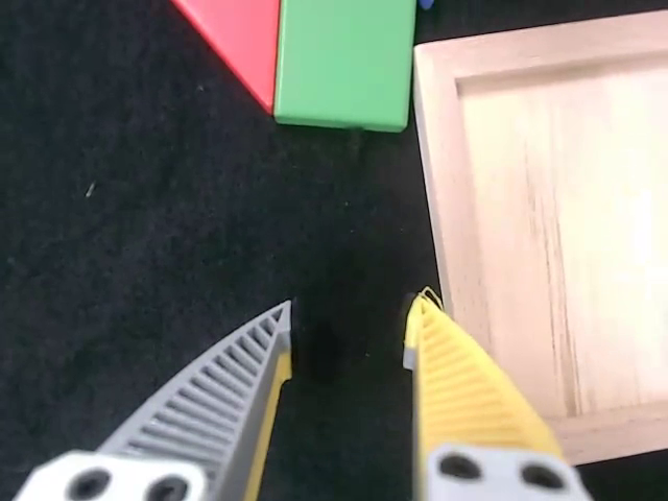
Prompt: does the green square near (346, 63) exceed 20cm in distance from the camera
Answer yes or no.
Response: no

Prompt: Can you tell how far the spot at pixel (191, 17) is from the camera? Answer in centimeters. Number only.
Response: 12.1

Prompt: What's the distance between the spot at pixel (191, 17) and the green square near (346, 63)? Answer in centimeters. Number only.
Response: 4.1

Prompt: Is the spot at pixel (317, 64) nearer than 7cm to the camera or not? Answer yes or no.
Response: no

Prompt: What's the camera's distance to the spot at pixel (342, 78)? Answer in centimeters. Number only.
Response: 12.2

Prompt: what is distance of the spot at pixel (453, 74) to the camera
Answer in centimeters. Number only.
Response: 12.6

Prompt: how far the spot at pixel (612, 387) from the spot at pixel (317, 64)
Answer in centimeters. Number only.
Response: 12.2

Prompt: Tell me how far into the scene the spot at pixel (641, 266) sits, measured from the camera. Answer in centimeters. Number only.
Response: 13.7

